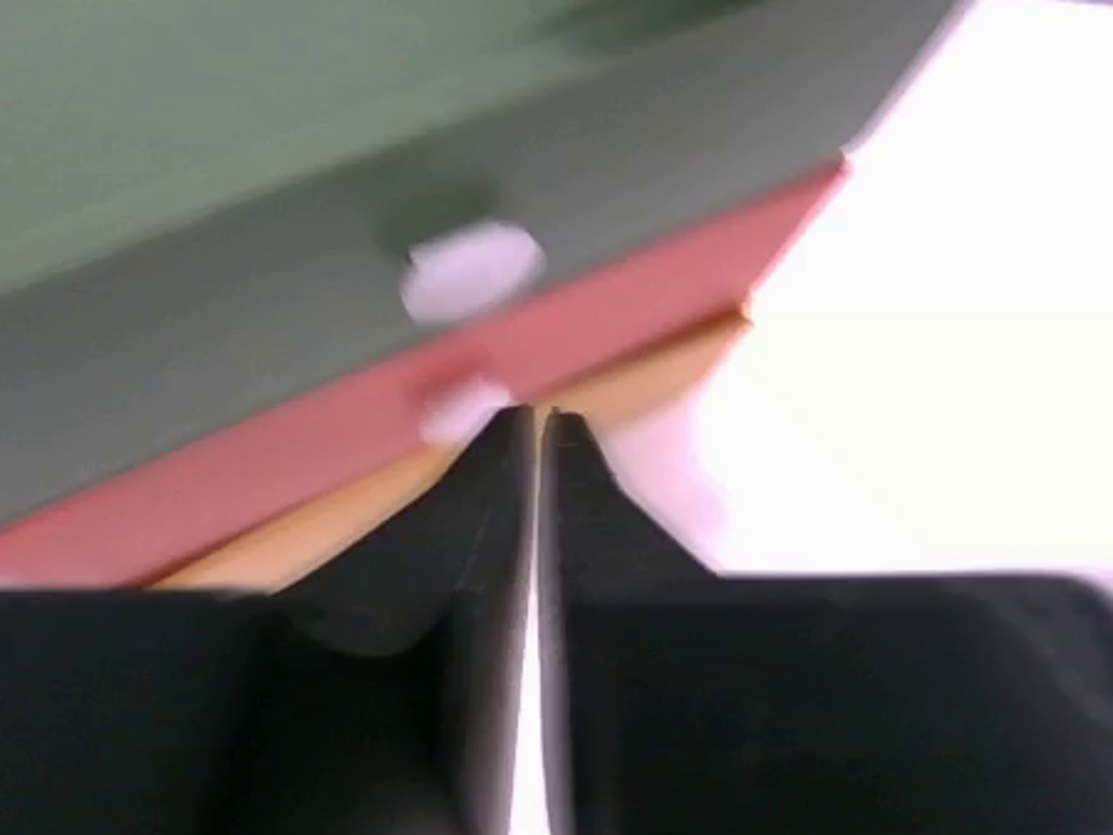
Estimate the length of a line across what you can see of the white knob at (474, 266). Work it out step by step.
Real size ≈ 2.2 cm
Endpoints: (402, 299), (533, 241)
Apparent size = √((533 - 402)² + (299 - 241)²) = 143 px
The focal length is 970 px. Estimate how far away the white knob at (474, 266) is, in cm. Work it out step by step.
Depth = focal length · real size / apparent size = 970 · 2.2 / 143 = 14.9 cm
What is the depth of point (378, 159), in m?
0.116
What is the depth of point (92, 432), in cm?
14.2
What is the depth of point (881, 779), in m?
0.030
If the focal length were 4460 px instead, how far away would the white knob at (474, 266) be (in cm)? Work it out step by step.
Depth = focal length · real size / apparent size = 4460 · 2.2 / 143 = 68.6 cm
